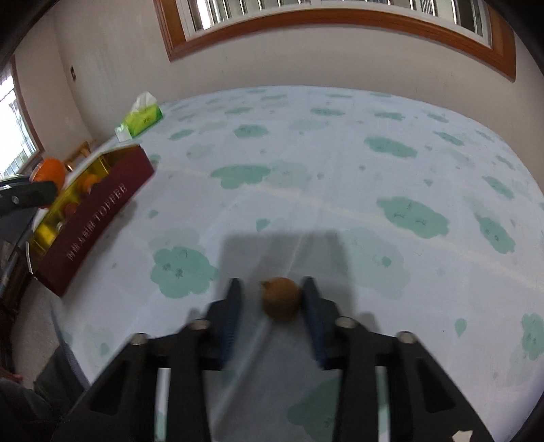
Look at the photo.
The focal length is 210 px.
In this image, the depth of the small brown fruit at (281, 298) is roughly 10 cm.
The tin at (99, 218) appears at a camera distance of 19 cm.
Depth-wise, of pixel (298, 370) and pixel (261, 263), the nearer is pixel (298, 370).
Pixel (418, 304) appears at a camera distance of 10 cm.
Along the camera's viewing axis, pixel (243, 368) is 10 cm out.
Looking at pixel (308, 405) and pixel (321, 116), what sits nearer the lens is pixel (308, 405).
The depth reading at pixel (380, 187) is 17 cm.
